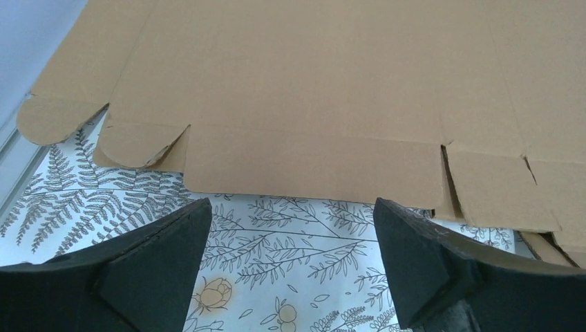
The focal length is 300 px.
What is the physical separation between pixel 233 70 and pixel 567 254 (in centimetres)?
25.3

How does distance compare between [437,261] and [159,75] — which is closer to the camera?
[437,261]

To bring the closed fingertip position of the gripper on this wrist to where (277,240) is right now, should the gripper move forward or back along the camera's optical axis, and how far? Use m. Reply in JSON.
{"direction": "forward", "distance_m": 0.043}

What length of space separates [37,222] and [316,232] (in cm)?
18.7

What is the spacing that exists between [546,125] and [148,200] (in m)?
0.292

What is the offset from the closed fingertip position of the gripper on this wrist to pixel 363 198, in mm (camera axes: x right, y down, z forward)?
(44, -1, 30)

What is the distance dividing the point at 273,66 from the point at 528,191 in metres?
0.201

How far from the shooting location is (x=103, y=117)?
221 millimetres

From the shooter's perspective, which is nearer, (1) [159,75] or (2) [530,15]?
(1) [159,75]

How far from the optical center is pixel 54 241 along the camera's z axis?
0.192 metres

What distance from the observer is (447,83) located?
0.765ft

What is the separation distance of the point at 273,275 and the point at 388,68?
0.181 metres

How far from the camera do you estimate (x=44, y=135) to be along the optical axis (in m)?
0.201

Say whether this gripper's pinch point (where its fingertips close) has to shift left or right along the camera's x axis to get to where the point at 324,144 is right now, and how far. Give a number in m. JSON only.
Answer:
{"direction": "right", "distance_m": 0.023}

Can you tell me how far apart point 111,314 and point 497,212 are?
200mm

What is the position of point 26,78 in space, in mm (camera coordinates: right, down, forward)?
(-232, -79, 255)

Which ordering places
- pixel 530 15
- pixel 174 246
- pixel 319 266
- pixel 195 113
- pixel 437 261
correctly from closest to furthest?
pixel 437 261 → pixel 174 246 → pixel 319 266 → pixel 195 113 → pixel 530 15

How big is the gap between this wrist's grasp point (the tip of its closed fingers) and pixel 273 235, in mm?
51

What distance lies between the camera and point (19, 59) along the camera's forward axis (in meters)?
0.261

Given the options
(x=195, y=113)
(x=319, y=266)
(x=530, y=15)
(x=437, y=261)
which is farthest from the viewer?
(x=530, y=15)

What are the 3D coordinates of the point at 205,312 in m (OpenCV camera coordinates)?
(-0.052, 0.084, 0.173)

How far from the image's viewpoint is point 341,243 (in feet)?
0.626

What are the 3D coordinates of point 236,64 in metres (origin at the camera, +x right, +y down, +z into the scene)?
(-0.046, -0.084, 0.238)

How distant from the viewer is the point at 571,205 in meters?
0.188

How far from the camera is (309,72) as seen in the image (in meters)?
0.236

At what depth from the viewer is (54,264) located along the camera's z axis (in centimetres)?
6.9

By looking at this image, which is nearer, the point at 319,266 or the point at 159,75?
the point at 319,266
